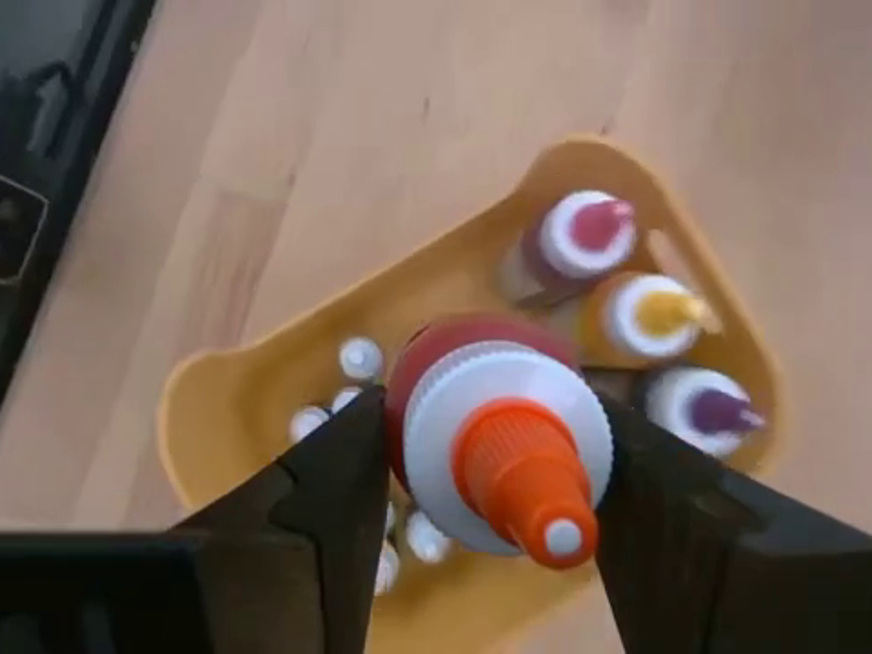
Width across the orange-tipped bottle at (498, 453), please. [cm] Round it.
about 3 cm
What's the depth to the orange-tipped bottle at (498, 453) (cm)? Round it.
about 7 cm
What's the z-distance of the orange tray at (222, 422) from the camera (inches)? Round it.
about 10 in
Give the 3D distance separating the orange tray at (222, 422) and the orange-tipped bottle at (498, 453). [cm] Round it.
about 20 cm
